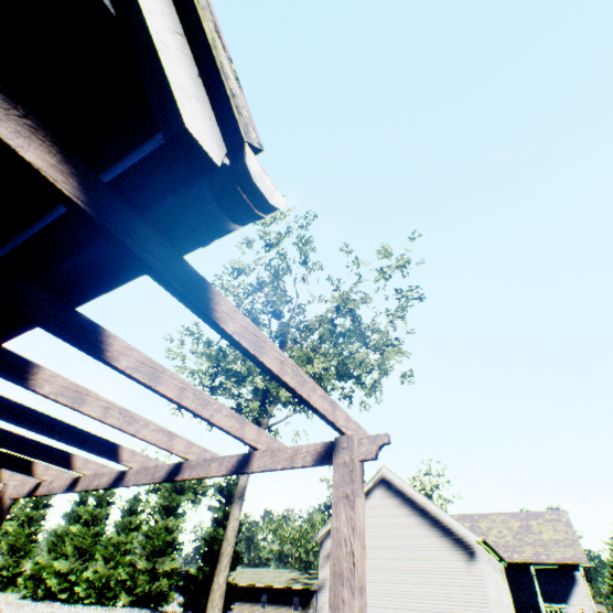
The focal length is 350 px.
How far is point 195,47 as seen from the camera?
4.38 ft

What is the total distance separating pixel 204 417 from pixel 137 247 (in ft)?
4.81

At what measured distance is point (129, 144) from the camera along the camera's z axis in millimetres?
1517

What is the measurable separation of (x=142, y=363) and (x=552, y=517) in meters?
38.8

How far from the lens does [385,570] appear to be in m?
20.8

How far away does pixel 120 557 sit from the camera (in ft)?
113

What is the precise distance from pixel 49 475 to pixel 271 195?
480 cm

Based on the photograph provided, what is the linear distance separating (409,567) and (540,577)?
1402 centimetres

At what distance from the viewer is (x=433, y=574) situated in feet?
63.8

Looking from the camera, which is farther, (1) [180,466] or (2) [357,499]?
(1) [180,466]

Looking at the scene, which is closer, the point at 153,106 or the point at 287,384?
the point at 153,106

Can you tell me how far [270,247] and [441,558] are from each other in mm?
20638

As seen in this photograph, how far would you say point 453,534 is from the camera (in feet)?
66.2

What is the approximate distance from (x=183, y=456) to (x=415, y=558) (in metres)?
23.4

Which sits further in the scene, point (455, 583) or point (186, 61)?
point (455, 583)

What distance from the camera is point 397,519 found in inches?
872

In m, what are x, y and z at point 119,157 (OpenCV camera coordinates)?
(-0.80, -0.64, 1.56)

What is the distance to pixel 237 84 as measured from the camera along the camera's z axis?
4.63 feet

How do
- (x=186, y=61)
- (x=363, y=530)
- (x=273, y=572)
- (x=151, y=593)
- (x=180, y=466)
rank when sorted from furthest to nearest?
1. (x=273, y=572)
2. (x=151, y=593)
3. (x=180, y=466)
4. (x=363, y=530)
5. (x=186, y=61)

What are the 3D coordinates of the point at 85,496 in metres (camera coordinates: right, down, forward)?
(-27.03, 23.35, 42.56)

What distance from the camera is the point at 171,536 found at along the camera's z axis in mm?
33227

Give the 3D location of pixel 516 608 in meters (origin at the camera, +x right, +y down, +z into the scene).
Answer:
(15.89, 22.85, 25.43)

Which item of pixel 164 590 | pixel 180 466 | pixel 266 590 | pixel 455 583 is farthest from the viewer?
pixel 266 590
